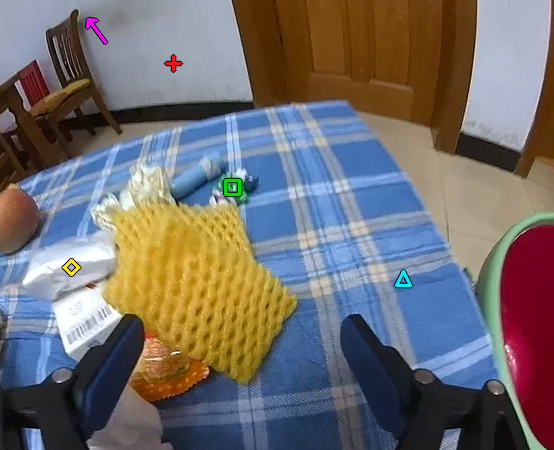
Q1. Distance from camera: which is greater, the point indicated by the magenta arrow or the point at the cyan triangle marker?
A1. point indicated by the magenta arrow

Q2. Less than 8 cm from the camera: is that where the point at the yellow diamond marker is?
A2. no

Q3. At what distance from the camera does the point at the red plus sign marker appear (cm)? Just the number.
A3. 125.4

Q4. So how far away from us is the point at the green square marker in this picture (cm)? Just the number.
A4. 21.3

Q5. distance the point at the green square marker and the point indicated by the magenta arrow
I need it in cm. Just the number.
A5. 179.3

